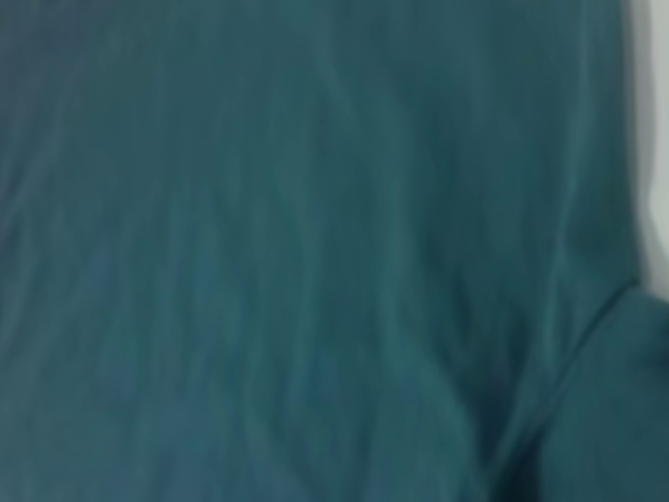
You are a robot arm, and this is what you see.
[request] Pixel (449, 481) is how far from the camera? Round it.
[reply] 26 cm
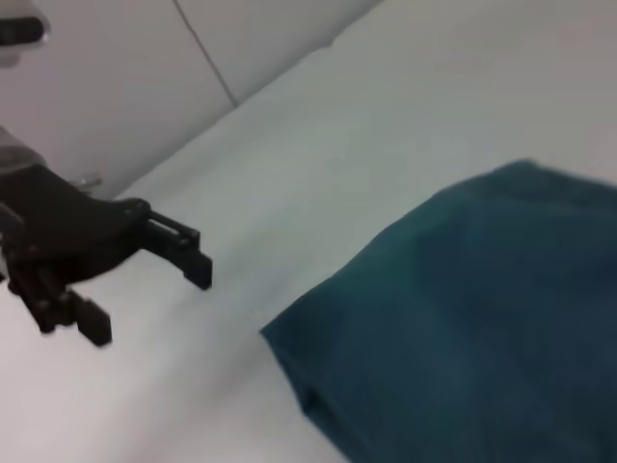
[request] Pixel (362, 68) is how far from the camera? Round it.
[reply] 75 cm
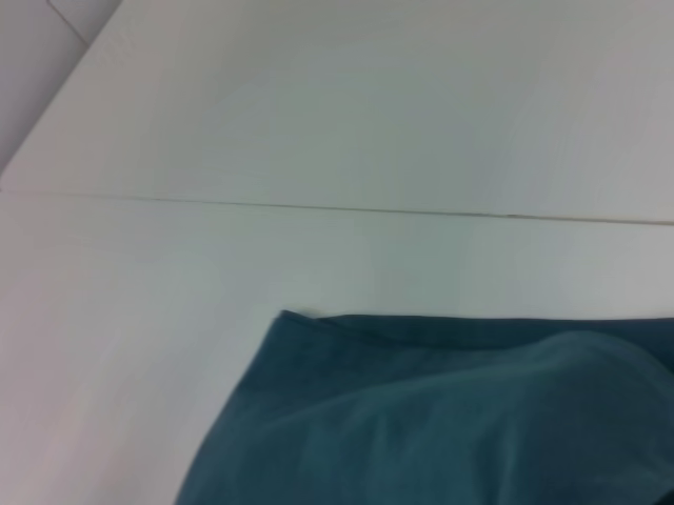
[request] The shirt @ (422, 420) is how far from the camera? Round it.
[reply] 32 cm
